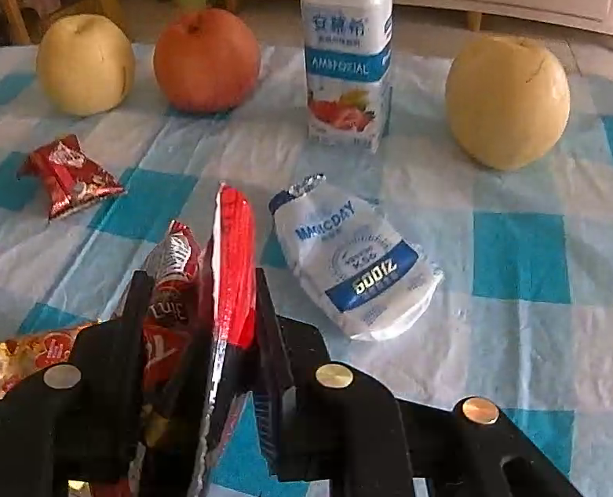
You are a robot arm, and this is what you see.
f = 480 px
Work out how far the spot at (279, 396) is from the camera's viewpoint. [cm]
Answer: 8.1 centimetres
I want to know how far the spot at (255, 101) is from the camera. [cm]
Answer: 34.0 centimetres
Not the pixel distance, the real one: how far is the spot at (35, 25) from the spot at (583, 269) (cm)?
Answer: 186.9 centimetres
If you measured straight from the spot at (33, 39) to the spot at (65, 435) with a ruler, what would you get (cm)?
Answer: 178.5 centimetres
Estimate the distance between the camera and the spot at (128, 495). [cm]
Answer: 8.1 centimetres
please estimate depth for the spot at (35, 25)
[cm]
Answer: 144.5 centimetres
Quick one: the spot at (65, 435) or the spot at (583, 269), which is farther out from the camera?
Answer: The spot at (583, 269)
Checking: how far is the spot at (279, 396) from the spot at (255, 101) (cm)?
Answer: 29.3 centimetres
